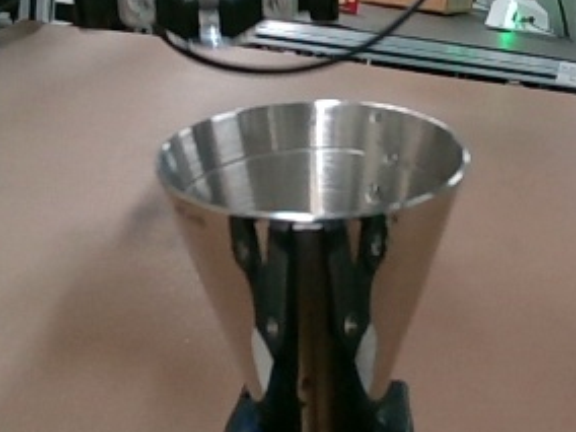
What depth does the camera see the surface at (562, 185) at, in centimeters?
Close to 65 cm.
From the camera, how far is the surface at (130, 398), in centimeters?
Somewhere near 30 cm.
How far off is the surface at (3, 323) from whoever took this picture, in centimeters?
34 cm, roughly.
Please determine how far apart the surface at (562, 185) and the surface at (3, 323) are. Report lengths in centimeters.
Looks like 47 cm.
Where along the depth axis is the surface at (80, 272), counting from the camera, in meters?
0.40 m.
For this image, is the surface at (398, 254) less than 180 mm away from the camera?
yep
